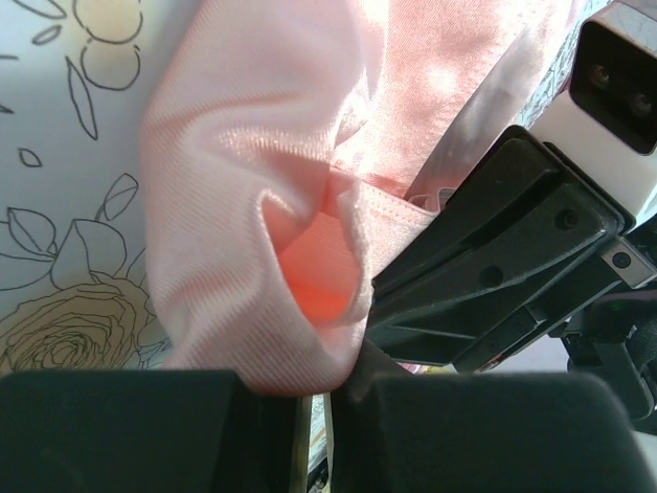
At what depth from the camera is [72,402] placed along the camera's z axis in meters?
0.031

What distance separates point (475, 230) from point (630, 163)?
59 millimetres

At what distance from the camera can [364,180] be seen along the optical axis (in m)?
0.151

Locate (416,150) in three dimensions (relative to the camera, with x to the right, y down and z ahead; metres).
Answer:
(0.032, -0.035, 0.149)

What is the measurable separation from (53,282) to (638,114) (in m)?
0.180

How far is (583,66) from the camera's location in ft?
0.499

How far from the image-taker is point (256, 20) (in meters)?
0.080

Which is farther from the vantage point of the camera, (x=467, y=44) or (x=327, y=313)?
(x=467, y=44)

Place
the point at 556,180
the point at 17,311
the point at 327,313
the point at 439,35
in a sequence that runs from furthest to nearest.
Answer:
the point at 556,180 → the point at 439,35 → the point at 327,313 → the point at 17,311

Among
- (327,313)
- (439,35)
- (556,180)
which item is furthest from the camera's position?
(556,180)

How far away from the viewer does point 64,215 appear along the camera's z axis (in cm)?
7.2

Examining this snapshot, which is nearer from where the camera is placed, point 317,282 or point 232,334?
point 232,334

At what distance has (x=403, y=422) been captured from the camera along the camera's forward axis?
0.036 meters

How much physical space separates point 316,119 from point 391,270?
0.091 meters

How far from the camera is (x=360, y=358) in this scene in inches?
3.37

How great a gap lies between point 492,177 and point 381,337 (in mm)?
80

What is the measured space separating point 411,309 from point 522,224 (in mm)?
53

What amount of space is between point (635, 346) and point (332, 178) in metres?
0.204

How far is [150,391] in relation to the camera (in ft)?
0.105

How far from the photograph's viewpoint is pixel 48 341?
0.085 metres

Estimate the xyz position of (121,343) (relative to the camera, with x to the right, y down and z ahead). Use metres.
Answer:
(-0.053, 0.025, 0.103)

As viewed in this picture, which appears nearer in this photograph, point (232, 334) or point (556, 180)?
point (232, 334)

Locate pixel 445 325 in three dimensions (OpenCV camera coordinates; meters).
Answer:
(0.052, 0.035, 0.182)
